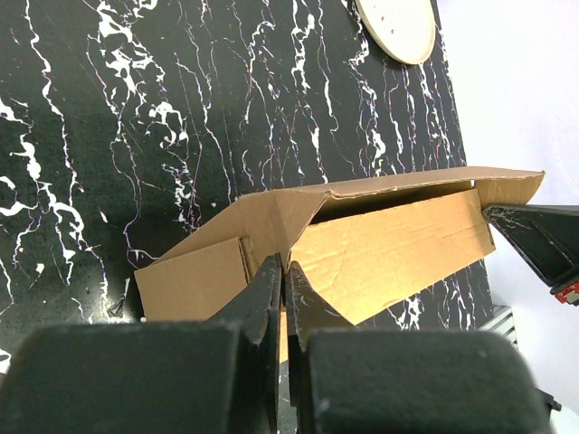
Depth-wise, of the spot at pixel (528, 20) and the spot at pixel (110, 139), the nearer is the spot at pixel (110, 139).
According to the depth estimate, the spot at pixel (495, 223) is 31.2 cm from the camera.
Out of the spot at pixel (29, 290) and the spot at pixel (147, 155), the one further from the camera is the spot at pixel (147, 155).
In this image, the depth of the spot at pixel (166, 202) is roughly 32.9 cm.
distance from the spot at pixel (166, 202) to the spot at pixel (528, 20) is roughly 70.6 cm
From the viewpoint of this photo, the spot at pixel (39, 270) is 26.6 cm away.
